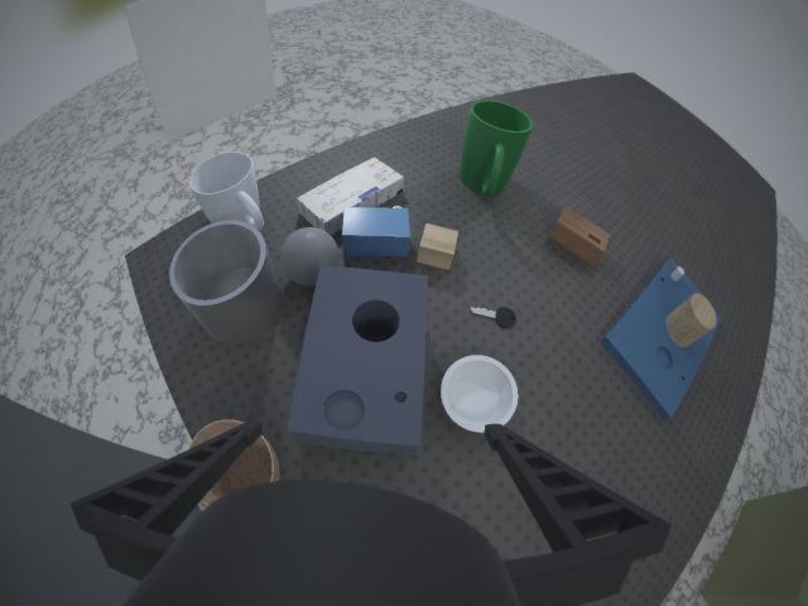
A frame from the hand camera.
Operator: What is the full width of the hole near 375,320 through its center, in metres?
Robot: 0.036 metres
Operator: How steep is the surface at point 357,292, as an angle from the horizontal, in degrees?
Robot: 0 degrees
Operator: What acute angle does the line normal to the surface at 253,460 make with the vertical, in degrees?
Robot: 0 degrees
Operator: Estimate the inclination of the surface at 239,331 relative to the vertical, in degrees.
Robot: 1 degree
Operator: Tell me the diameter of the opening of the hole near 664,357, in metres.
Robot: 0.028 metres
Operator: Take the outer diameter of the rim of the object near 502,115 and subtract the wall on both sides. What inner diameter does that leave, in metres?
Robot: 0.070 metres
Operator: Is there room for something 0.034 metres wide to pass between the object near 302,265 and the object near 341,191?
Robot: no
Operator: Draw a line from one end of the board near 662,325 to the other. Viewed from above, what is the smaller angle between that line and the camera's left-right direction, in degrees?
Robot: 36 degrees
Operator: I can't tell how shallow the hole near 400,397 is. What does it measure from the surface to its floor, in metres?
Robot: 0.004 metres
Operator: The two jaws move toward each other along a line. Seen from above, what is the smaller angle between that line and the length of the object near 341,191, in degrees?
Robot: 44 degrees
